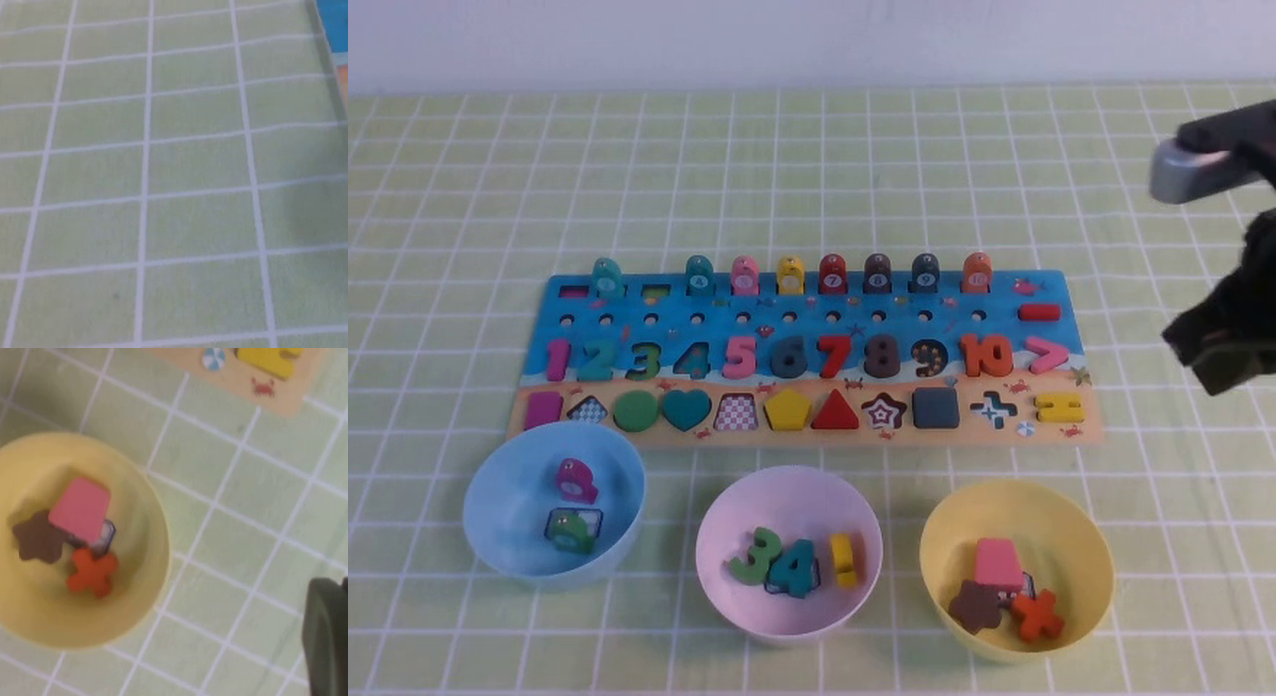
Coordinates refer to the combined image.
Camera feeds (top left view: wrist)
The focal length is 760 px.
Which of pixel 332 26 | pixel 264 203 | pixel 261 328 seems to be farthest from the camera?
pixel 332 26

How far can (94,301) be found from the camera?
1.054 feet

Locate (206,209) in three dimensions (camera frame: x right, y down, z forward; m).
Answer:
(0.015, 0.016, 0.356)

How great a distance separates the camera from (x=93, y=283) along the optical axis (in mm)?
330

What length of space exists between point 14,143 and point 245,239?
15.2 centimetres

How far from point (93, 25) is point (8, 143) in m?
0.13

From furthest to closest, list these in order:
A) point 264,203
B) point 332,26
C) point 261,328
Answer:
point 332,26
point 264,203
point 261,328

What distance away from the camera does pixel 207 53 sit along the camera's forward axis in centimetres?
46.4

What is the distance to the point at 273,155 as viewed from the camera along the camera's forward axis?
0.38 metres

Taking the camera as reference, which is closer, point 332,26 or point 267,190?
point 267,190

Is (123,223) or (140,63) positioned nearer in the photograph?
(123,223)

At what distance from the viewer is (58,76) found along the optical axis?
46.9 centimetres

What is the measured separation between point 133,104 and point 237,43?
8.2 cm

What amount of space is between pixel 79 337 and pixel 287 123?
16.1 cm

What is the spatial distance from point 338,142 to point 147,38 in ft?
0.54

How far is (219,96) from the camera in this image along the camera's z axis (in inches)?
16.84

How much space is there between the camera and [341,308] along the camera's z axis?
0.973 feet

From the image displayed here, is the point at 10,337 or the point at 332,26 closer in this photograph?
the point at 10,337

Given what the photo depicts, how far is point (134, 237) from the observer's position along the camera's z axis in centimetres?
34.8

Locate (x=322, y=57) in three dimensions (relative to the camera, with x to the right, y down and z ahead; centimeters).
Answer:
(8.6, -6.8, 44.3)

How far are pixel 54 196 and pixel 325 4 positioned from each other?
0.21 m

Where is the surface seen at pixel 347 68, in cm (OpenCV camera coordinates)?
(9.5, -5.8, 41.8)

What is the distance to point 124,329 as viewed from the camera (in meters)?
0.31
